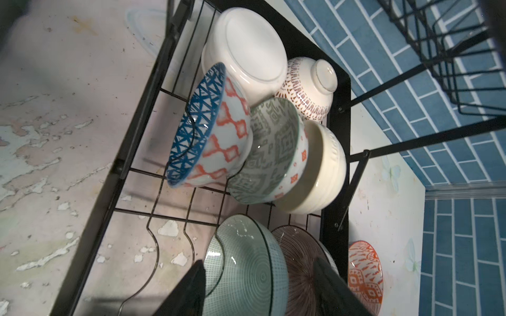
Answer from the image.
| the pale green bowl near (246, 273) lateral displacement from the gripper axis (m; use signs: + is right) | -0.011 |
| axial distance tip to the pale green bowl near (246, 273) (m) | 0.064 |
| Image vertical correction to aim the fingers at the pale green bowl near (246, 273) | down |
